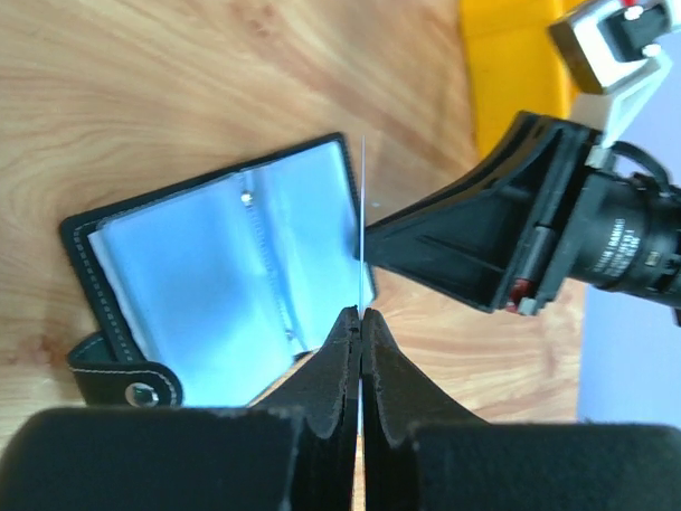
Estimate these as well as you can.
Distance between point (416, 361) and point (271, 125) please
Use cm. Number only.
20.1
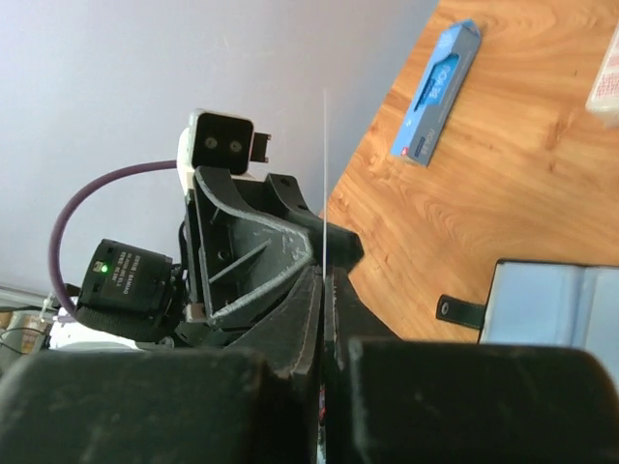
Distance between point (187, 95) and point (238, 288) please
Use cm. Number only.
46.8
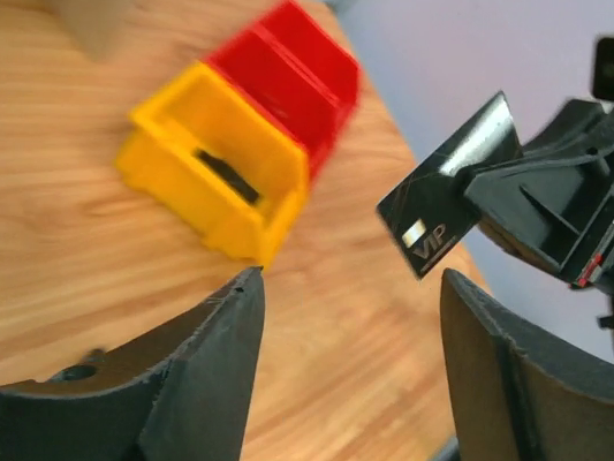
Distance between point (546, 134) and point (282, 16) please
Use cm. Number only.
47.6
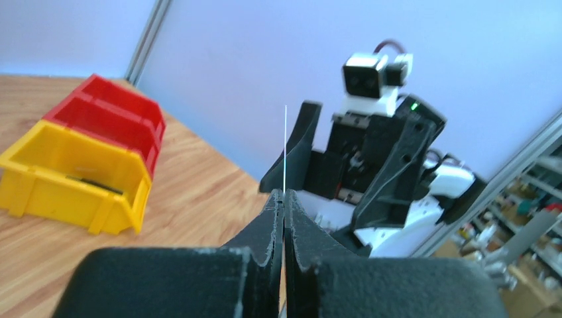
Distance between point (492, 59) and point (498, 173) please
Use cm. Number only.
27.5
